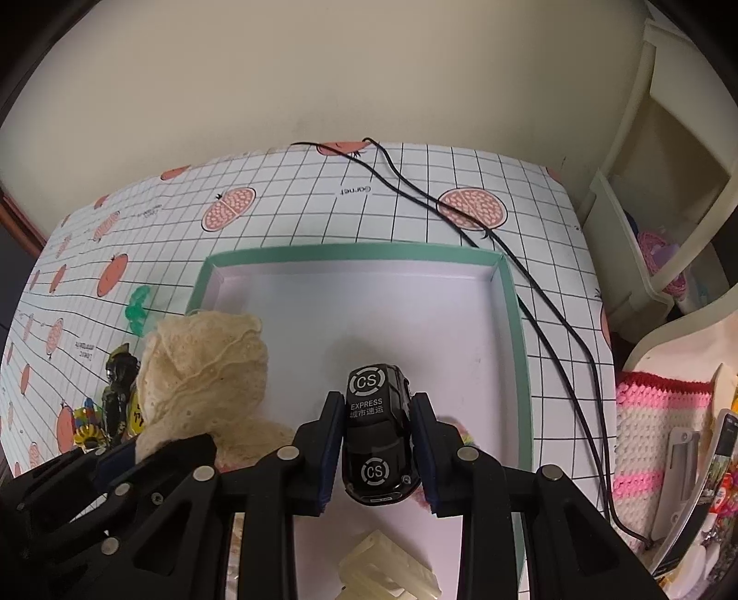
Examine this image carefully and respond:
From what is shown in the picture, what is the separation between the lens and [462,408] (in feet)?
0.517

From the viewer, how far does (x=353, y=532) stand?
0.133 m

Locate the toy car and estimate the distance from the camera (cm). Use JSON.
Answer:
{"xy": [378, 431], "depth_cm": 10.1}

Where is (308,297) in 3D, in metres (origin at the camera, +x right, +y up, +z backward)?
(-0.046, 0.018, -0.200)

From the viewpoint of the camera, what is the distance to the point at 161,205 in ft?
1.005

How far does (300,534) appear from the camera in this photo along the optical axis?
0.438 ft

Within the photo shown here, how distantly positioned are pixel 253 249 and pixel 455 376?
0.184m

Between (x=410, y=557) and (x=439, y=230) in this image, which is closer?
(x=410, y=557)

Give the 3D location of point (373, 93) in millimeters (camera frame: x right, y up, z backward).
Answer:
(2, 273, -257)

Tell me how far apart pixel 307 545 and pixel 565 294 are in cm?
24.9

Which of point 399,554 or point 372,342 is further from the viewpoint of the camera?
point 372,342

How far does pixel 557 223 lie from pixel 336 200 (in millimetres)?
207

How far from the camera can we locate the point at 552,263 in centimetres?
19.3

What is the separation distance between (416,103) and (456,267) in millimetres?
221

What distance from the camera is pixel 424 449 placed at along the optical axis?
0.269 ft

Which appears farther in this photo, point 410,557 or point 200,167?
point 200,167

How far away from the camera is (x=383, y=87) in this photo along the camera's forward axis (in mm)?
246

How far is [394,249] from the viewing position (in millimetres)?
199
